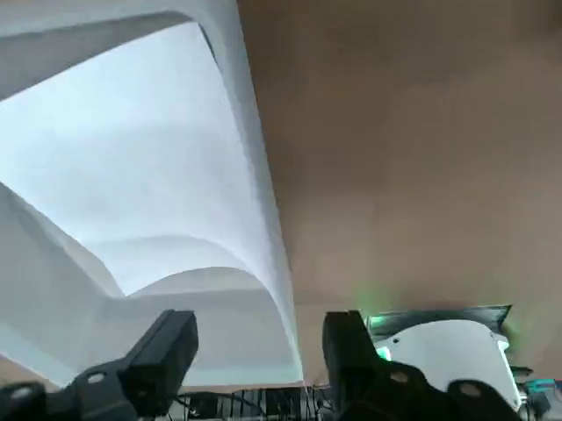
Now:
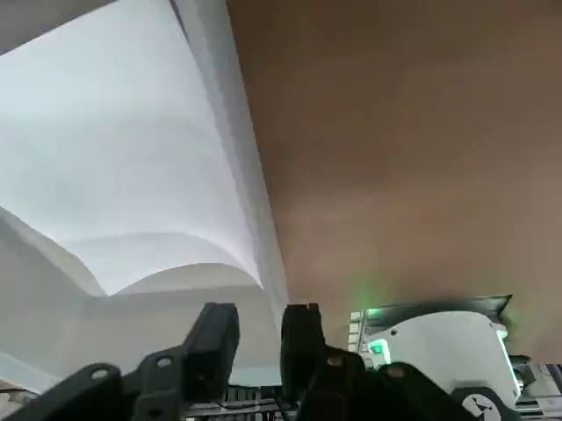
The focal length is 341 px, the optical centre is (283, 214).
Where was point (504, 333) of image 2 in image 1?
[505, 344]
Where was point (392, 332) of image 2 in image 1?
[395, 341]
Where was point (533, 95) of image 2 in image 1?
[518, 115]
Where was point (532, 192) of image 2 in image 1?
[524, 204]
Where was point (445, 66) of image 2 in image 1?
[437, 89]
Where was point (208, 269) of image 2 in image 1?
[219, 273]
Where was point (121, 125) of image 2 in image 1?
[148, 138]
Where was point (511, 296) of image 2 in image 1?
[511, 306]
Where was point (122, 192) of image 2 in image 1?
[144, 198]
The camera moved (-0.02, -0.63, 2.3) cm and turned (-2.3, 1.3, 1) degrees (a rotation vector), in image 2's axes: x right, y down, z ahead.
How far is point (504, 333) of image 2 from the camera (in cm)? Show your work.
Match in image 1: (505, 344)
Lens distortion: small
With the camera's turn undone = (505, 344) rotated by (2.3, -1.3, -1) degrees = (493, 323)
Disparity in x = 493 − 504 = -11 px
Pixels from centre = 493 − 283 = 210 px
Depth = (focal length × move right − pixels from centre × move ahead) / disparity = (341 × (-0.02) − 210 × 2.3) / (-11) = (-6.82 − 483) / (-11) = -489.82 / (-11) = 44.5 cm
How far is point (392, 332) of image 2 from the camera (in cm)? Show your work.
Match in image 1: (395, 341)
Lens distortion: small
With the camera's turn undone = (395, 341) rotated by (2.3, -1.3, -1) degrees = (387, 323)
Disparity in y = 323 − 332 = -9 px, too small to triangulate
Depth by eye ≈ 43.7 cm
